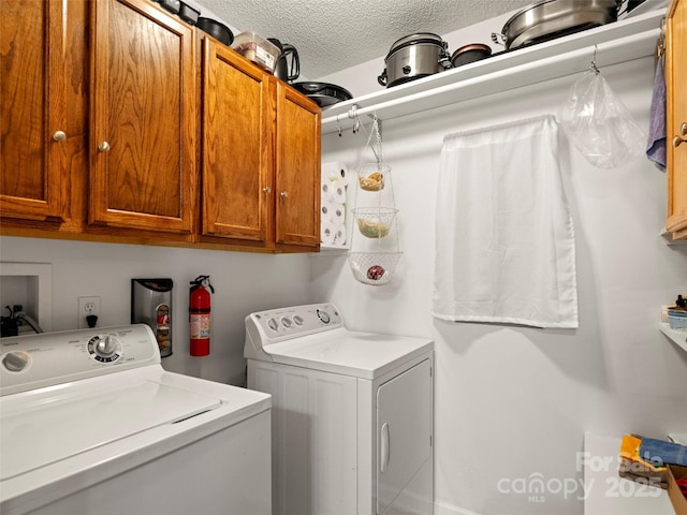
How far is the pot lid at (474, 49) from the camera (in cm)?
178.4
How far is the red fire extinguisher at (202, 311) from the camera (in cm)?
174.8
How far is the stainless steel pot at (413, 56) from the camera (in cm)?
191.3
